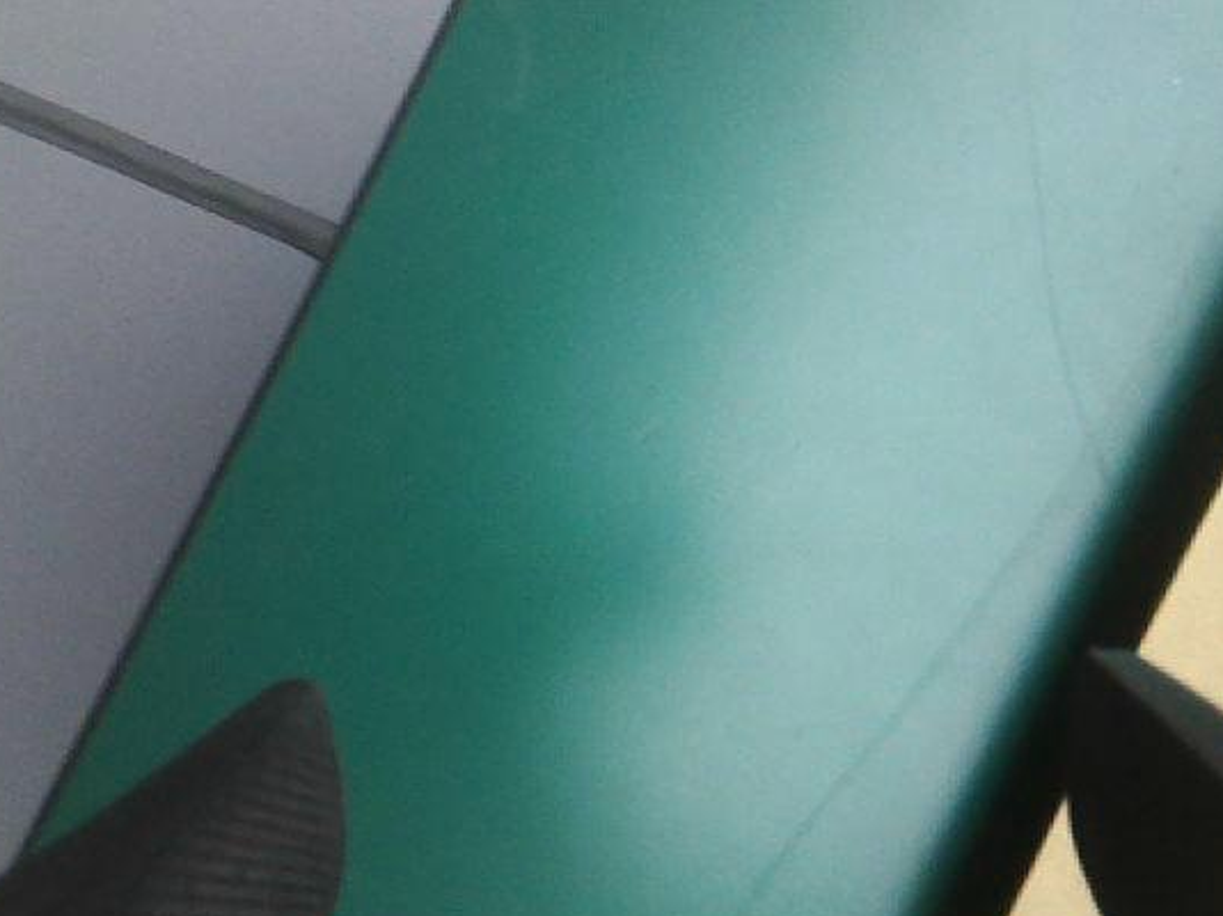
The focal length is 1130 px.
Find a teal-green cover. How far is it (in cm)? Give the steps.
Position in the image: (679, 475)
Endpoints: (365, 201), (1061, 638)
Size in the image = sqrt((1061 - 365)^2 + (638 - 201)^2) = 822 px
Physical size: about 19.4 cm
Depth = focal length * physical size / size in the image = 1130 * 19.4 / 822 = 26.7 cm
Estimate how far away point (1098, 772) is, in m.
0.111
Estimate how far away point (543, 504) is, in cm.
25.9
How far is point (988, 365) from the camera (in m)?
0.275
